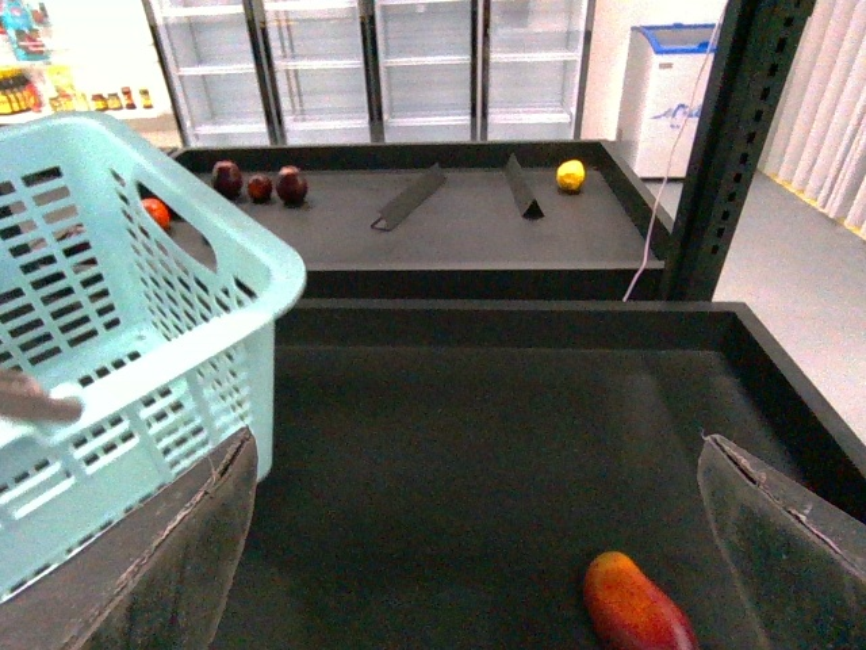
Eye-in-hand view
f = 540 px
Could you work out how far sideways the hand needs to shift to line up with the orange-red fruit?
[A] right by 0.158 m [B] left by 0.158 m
[A]
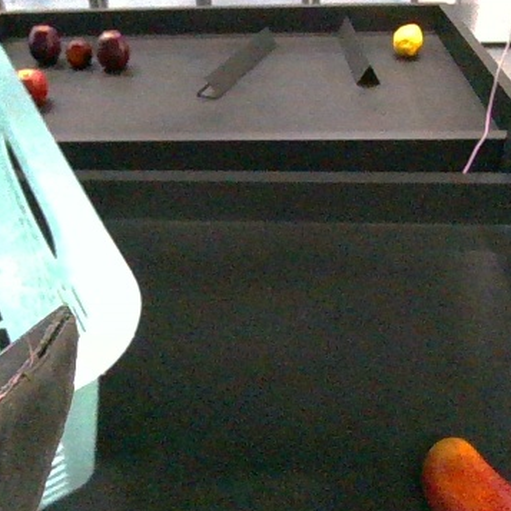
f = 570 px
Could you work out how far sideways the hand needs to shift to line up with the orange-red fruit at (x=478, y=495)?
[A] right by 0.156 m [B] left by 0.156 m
[A]
